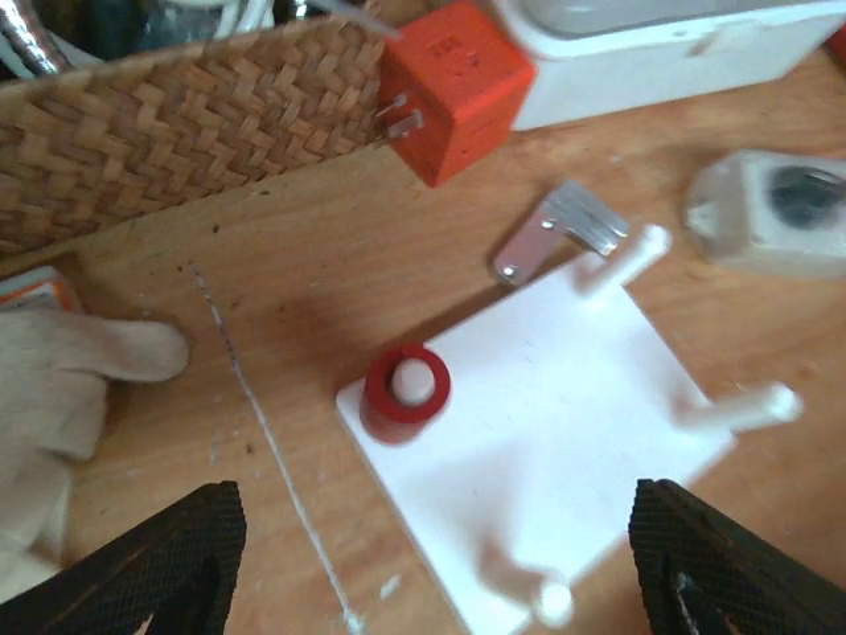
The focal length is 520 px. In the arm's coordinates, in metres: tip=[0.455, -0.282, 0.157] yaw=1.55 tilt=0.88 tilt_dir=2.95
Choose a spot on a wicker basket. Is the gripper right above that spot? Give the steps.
Wicker basket: at (130, 138)
Going straight down, the gripper lands at: (374, 532)
Error right in the picture ≈ -0.107 m
Error up in the picture ≈ 0.140 m
Picture right, in the arm's axes = (cos(yaw), sin(yaw)) = (cos(1.55), sin(1.55)) = (0.021, 1.000)
Picture up, in the arm's axes = (-sin(yaw), cos(yaw)) = (-1.000, 0.021)
Move = error right × picture right + error up × picture up = -0.107 × (0.021, 1.000) + 0.140 × (-1.000, 0.021) = (-0.142, -0.104) m
Target = tip + move = (0.455, -0.282) + (-0.142, -0.104) = (0.313, -0.386) m
Length of the move = √((-0.142)² + (-0.104)²) = 0.176 m
Lined up (within 0.02 m)? 0.176 ≥ 0.02, so no
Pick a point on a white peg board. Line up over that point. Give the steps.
White peg board: at (569, 384)
Going straight down, the gripper lands at: (374, 532)
Error right in the picture ≈ 0.089 m
Error up in the picture ≈ 0.066 m
Picture right, in the arm's axes = (cos(yaw), sin(yaw)) = (cos(1.55), sin(1.55)) = (0.021, 1.000)
Picture up, in the arm's axes = (-sin(yaw), cos(yaw)) = (-1.000, 0.021)
Move = error right × picture right + error up × picture up = 0.089 × (0.021, 1.000) + 0.066 × (-1.000, 0.021) = (-0.064, 0.090) m
Target = tip + move = (0.455, -0.282) + (-0.064, 0.090) = (0.391, -0.192) m
Length of the move = √((-0.064)² + 0.090²) = 0.110 m
Lined up before moving (within 0.02 m)? 0.110 ≥ 0.02, so no
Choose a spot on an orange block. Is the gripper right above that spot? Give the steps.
Orange block: at (456, 80)
Going straight down, the gripper lands at: (374, 532)
Error right in the picture ≈ 0.024 m
Error up in the picture ≈ 0.196 m
Picture right, in the arm's axes = (cos(yaw), sin(yaw)) = (cos(1.55), sin(1.55)) = (0.021, 1.000)
Picture up, in the arm's axes = (-sin(yaw), cos(yaw)) = (-1.000, 0.021)
Move = error right × picture right + error up × picture up = 0.024 × (0.021, 1.000) + 0.196 × (-1.000, 0.021) = (-0.195, 0.028) m
Target = tip + move = (0.455, -0.282) + (-0.195, 0.028) = (0.260, -0.254) m
Length of the move = √((-0.195)² + 0.028²) = 0.197 m
Lined up (within 0.02 m)? 0.197 ≥ 0.02, so no
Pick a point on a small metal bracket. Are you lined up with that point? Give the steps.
Small metal bracket: at (571, 212)
Going straight down, the gripper lands at: (374, 532)
Error right in the picture ≈ 0.101 m
Error up in the picture ≈ 0.166 m
Picture right, in the arm's axes = (cos(yaw), sin(yaw)) = (cos(1.55), sin(1.55)) = (0.021, 1.000)
Picture up, in the arm's axes = (-sin(yaw), cos(yaw)) = (-1.000, 0.021)
Move = error right × picture right + error up × picture up = 0.101 × (0.021, 1.000) + 0.166 × (-1.000, 0.021) = (-0.164, 0.104) m
Target = tip + move = (0.455, -0.282) + (-0.164, 0.104) = (0.291, -0.178) m
Length of the move = √((-0.164)² + 0.104²) = 0.194 m
Lined up (within 0.02 m)? 0.194 ≥ 0.02, so no
